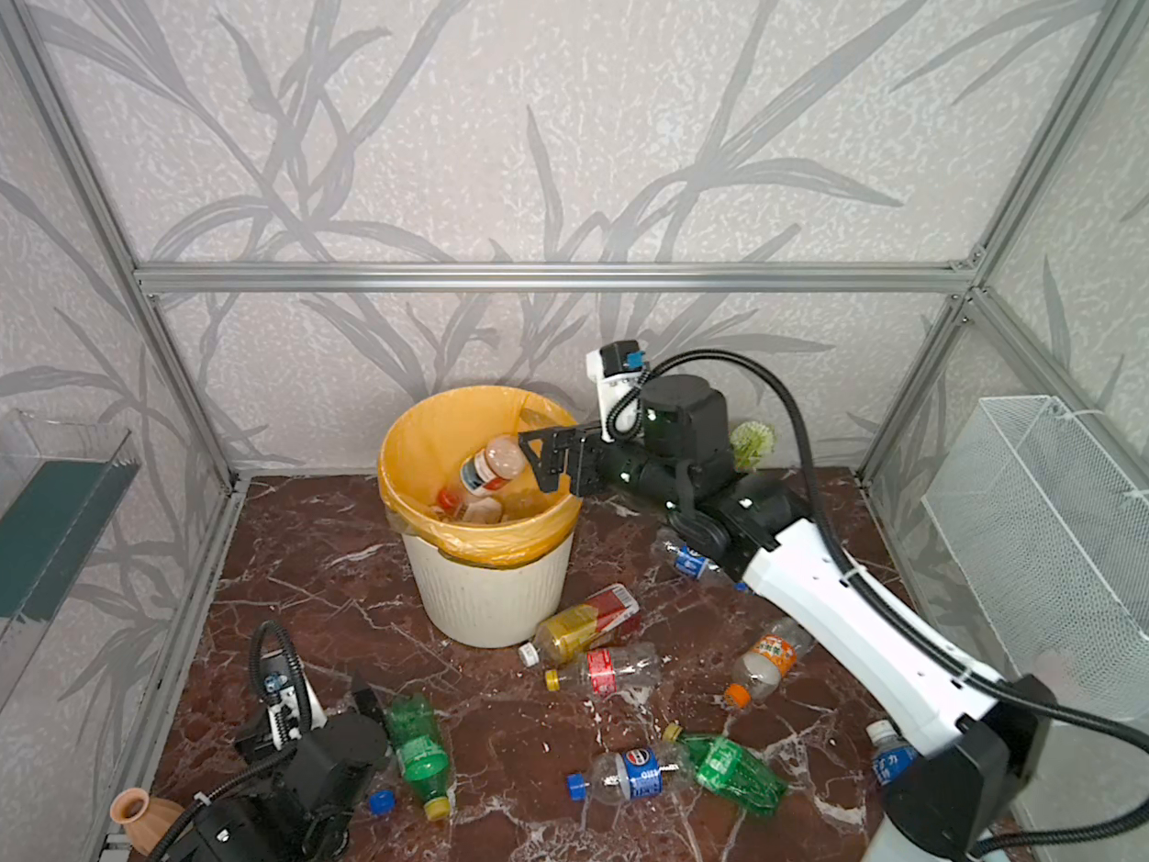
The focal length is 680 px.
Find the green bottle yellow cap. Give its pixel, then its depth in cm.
(412, 718), 87.6 cm
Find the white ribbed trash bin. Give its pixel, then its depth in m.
(471, 604), 0.903 m
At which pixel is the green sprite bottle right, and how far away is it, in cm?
(734, 773), 88.0 cm
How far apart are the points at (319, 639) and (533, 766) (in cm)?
37.3
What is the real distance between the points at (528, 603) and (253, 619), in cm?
43.9
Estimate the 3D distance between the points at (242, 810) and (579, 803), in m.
0.459
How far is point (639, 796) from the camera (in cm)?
83.2
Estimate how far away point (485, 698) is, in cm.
95.4
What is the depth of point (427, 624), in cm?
103.0
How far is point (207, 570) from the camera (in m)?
1.127
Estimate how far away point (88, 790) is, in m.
0.894
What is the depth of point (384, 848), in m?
0.829
